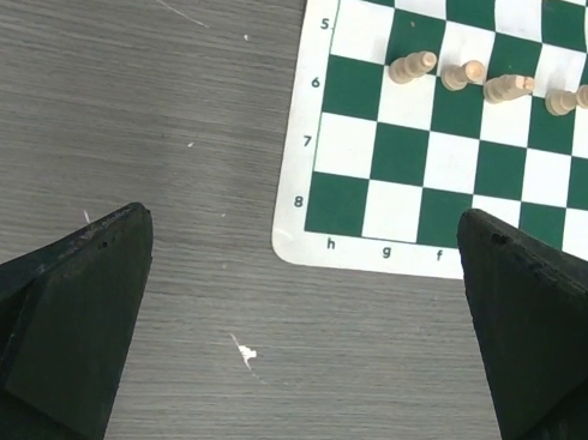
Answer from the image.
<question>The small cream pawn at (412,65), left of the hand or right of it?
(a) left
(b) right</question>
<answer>(b) right</answer>
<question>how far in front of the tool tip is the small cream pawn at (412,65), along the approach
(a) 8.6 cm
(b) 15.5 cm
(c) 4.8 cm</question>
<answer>(b) 15.5 cm</answer>
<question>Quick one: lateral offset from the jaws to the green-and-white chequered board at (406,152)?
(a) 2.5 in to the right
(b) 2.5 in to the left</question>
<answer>(a) 2.5 in to the right</answer>
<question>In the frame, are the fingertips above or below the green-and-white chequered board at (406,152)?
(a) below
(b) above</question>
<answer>(a) below</answer>
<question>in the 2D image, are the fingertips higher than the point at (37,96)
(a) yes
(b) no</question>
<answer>(b) no</answer>
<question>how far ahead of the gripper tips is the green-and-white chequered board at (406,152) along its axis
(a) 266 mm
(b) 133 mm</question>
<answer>(b) 133 mm</answer>
